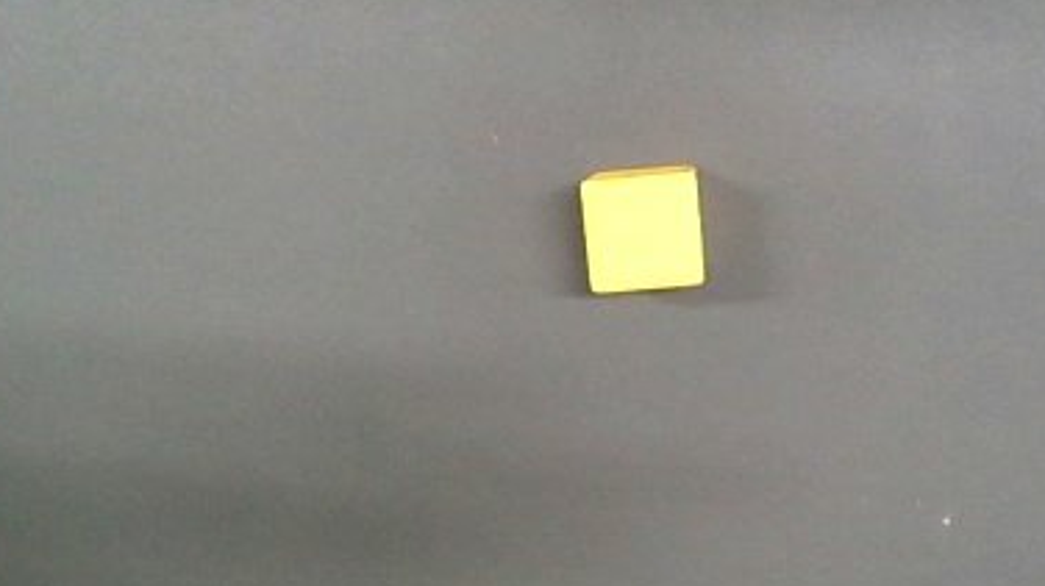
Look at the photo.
Teleop here, how wide is the block so I can set the jaws? (Unit: millimetres) Roughly is fine. 50
